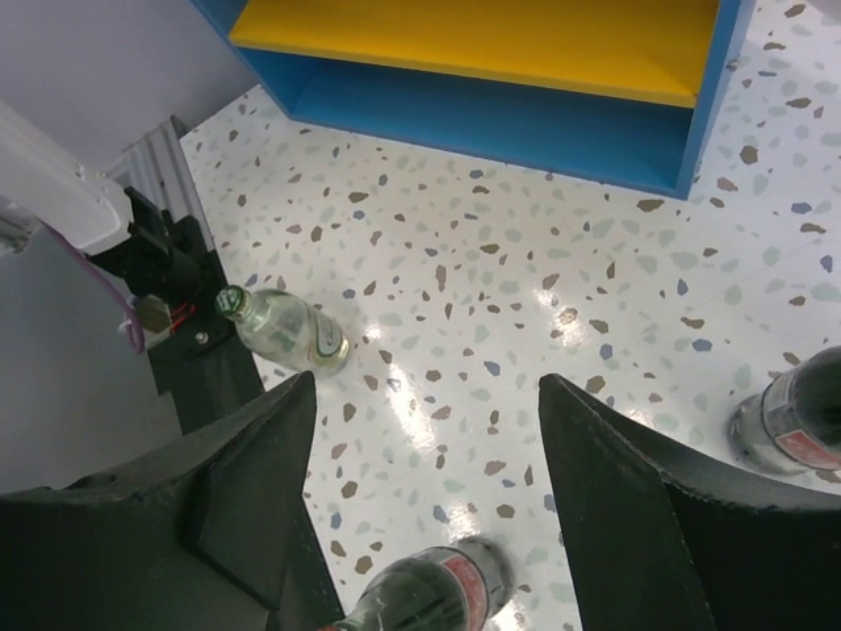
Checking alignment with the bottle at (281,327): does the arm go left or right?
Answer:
left
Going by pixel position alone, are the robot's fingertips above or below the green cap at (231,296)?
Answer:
below
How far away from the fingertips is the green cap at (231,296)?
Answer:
312 millimetres
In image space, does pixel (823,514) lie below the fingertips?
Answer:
yes
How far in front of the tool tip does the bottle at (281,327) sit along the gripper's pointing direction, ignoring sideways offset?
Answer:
203 millimetres
